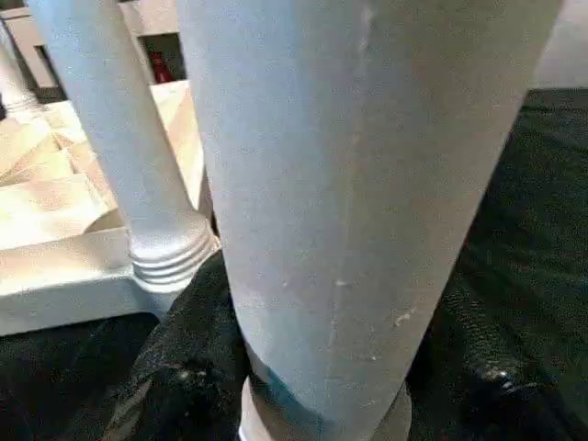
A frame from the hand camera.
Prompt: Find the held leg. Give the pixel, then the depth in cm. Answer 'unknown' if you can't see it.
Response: (x=367, y=184), 4 cm

